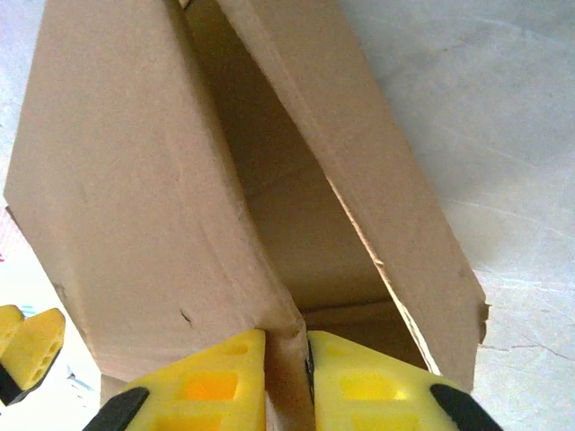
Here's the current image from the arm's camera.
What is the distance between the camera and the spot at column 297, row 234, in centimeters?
17.4 cm

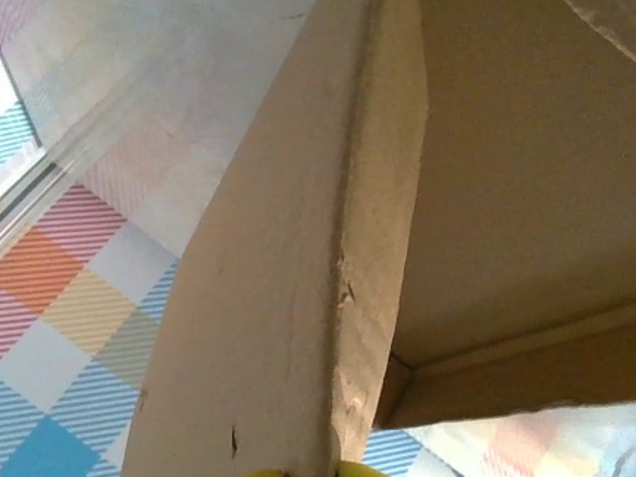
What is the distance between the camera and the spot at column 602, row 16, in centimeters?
13.9 cm

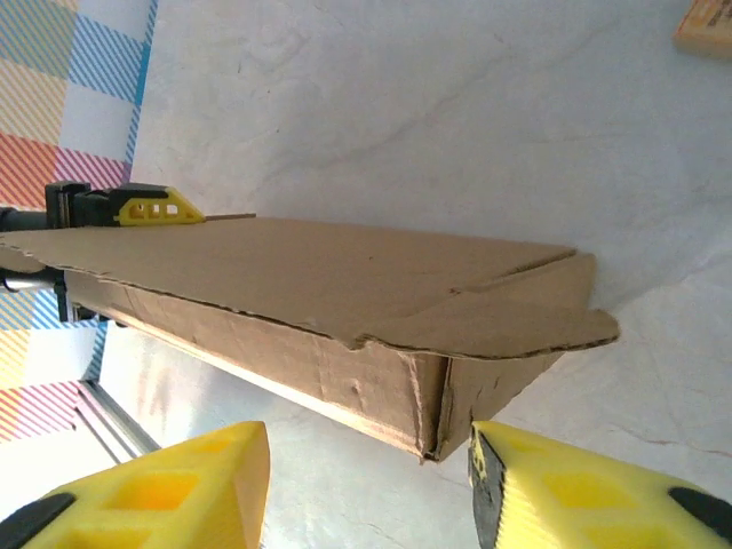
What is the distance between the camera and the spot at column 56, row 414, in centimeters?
69.5 cm

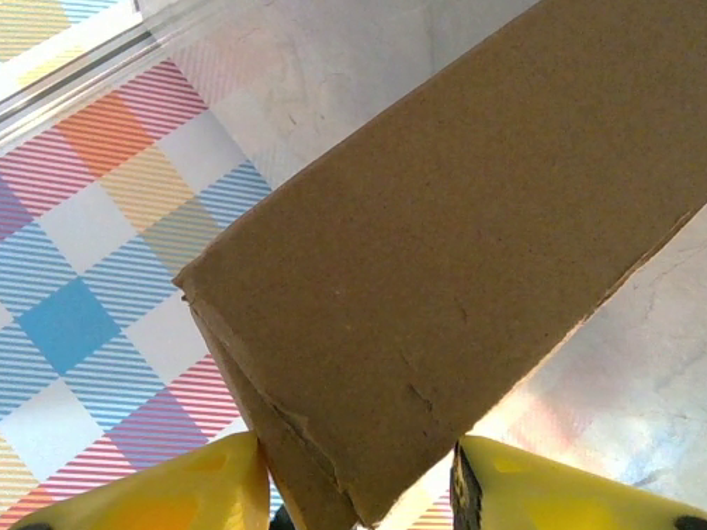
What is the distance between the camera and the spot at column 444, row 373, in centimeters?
9.3 cm

